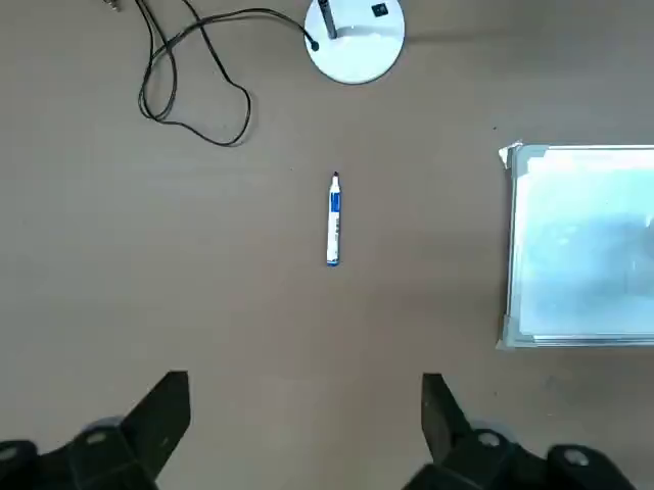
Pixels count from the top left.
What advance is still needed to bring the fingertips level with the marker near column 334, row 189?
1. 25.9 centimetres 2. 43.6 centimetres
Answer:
2. 43.6 centimetres
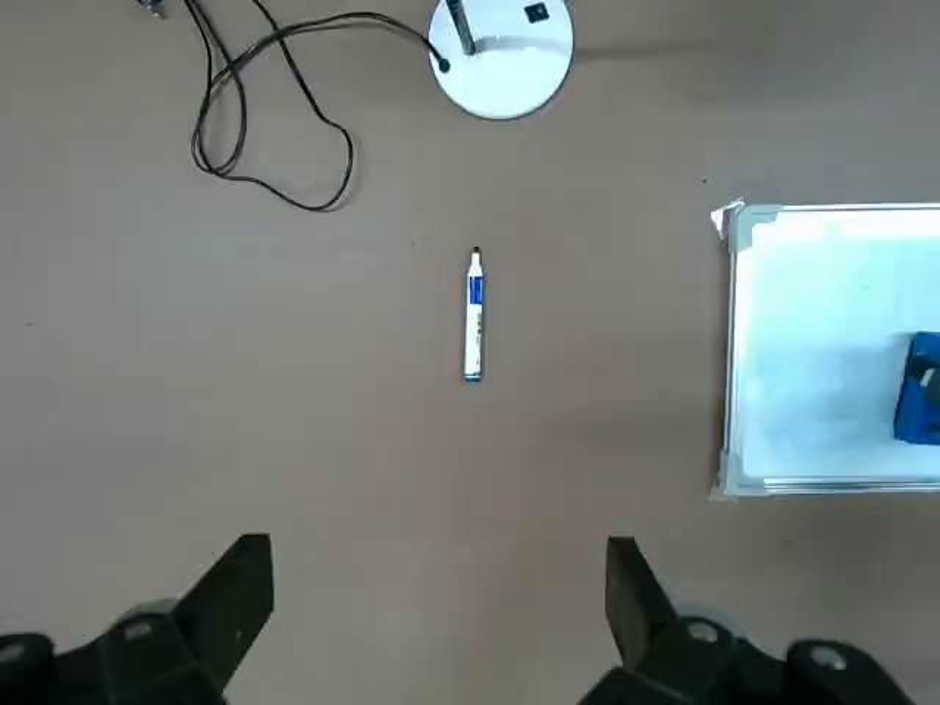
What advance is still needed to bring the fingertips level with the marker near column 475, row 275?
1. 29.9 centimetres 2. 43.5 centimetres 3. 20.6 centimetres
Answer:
2. 43.5 centimetres
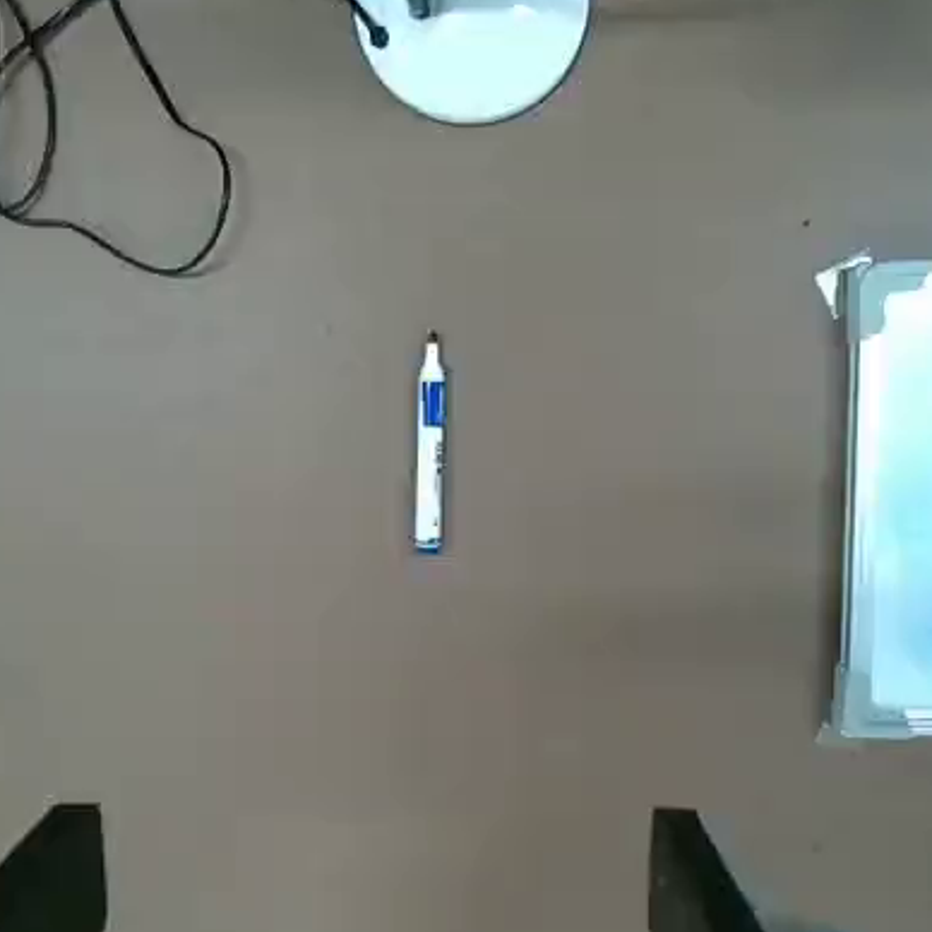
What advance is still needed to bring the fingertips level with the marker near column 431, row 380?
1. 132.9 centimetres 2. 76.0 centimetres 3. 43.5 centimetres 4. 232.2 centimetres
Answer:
3. 43.5 centimetres
